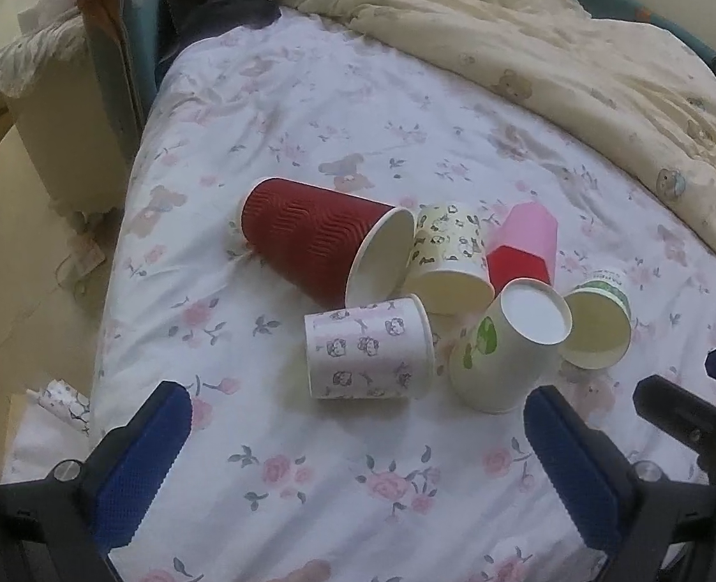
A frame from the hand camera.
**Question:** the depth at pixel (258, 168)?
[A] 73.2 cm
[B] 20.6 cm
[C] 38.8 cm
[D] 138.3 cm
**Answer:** [C]

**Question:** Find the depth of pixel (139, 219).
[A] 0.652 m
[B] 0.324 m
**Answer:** [B]

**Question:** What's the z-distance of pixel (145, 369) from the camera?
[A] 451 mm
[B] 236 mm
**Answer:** [B]

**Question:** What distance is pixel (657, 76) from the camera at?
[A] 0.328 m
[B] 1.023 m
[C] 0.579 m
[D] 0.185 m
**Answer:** [C]

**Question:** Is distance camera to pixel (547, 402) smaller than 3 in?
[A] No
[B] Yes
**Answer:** [A]

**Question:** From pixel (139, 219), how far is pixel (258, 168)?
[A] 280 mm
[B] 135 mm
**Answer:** [B]

